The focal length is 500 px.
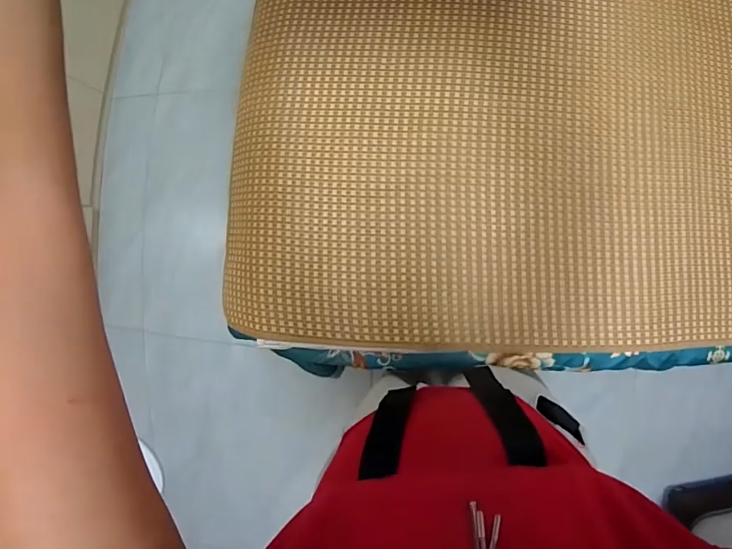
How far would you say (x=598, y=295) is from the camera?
866mm

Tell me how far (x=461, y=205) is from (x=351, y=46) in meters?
0.40

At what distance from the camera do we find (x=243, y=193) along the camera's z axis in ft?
3.37

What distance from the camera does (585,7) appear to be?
844 mm

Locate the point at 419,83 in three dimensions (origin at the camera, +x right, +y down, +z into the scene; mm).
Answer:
(96, -368, 905)

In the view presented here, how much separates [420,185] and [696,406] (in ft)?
3.49

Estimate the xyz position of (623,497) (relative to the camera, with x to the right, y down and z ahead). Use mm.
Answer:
(159, 151, 266)

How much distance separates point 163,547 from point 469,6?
101.6cm

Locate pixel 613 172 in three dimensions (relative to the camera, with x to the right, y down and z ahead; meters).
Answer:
(0.471, -0.192, 0.846)

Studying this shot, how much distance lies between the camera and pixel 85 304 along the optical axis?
189 mm

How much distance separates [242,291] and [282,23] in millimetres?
578

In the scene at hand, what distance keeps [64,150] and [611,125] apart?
3.022 ft

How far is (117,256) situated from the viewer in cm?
153.3

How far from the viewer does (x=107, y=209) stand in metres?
1.53

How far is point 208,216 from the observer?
1514mm

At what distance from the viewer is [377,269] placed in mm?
932

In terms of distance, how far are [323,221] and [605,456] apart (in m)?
1.21

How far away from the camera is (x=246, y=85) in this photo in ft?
3.32
